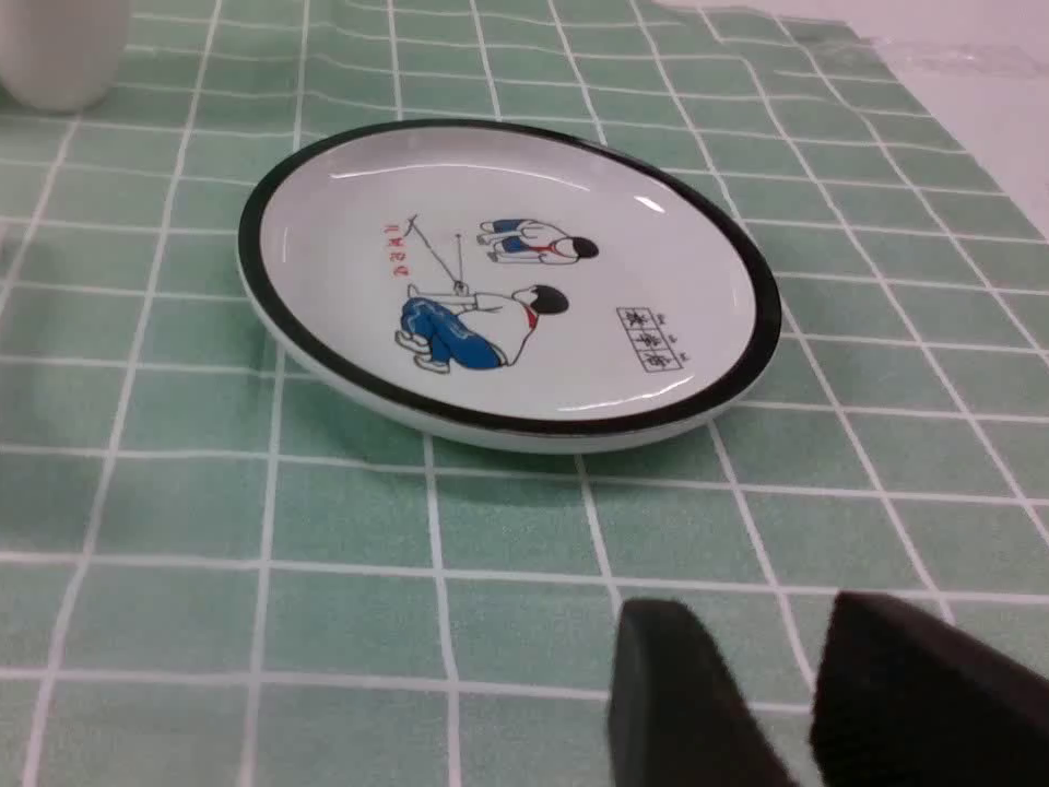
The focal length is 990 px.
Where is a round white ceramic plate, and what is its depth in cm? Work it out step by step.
Location: (505, 284)
Edge pixels: (237, 237), (779, 337)
Apparent span = √((779 - 237)² + (337 - 237)²) = 551 px
Real span ≈ 18.9 cm
Distance from the camera = focal length · real span / apparent span = 990 · 18.9 / 551 = 34.0 cm
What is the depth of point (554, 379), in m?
0.335
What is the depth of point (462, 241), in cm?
38.8
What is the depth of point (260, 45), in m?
0.509
